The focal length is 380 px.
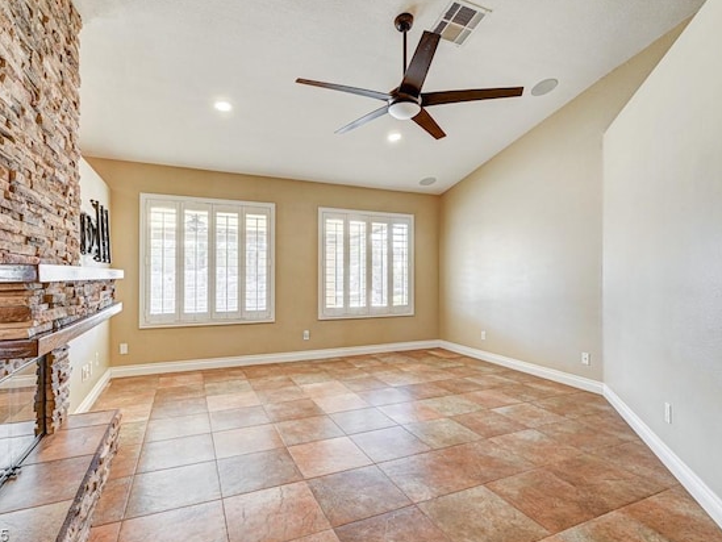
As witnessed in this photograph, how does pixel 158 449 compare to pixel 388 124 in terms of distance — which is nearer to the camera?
pixel 158 449

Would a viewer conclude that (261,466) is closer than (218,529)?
No

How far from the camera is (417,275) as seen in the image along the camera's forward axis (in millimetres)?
6779

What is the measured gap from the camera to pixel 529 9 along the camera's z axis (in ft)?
10.2

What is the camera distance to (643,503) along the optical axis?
7.47 feet

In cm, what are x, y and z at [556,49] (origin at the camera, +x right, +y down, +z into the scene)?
(184, -209, 362)

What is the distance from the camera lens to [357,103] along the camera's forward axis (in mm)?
4081

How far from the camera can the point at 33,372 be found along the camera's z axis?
83.9 inches

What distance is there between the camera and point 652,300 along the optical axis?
3036 mm

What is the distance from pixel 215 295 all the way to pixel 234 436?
2580mm

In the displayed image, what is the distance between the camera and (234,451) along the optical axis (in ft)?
9.42

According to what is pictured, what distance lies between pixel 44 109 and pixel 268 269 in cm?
376

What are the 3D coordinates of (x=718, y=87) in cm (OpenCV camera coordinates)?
(205, -105, 222)

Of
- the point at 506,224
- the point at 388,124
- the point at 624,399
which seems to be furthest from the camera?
the point at 506,224

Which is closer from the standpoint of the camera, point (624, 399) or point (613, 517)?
point (613, 517)

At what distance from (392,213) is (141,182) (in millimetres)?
3786

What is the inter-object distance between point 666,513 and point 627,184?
2666 millimetres

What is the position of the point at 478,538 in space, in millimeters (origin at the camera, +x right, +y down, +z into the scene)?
(597, 1370, 1956)

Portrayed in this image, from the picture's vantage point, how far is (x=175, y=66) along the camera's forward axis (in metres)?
3.30

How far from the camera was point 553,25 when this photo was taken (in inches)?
131

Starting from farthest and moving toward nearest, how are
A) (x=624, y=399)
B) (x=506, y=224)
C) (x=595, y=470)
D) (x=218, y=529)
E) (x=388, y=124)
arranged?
1. (x=506, y=224)
2. (x=388, y=124)
3. (x=624, y=399)
4. (x=595, y=470)
5. (x=218, y=529)

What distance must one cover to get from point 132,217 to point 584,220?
5.57m

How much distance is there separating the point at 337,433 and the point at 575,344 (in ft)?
10.1
